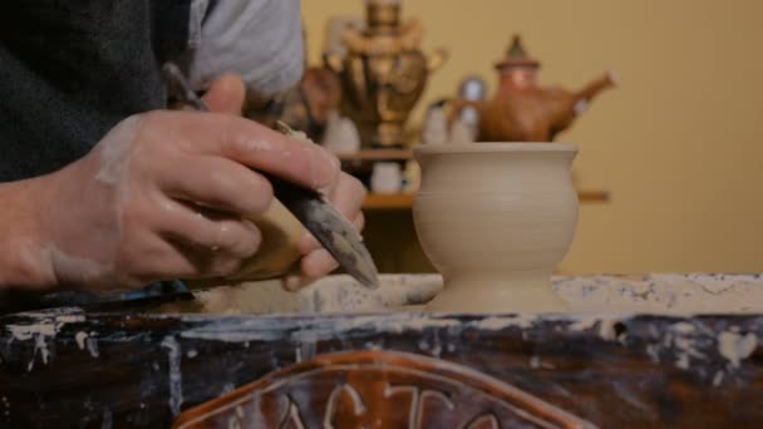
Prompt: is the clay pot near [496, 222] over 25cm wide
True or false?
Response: False.

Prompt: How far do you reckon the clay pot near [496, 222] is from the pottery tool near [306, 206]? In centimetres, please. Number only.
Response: 14

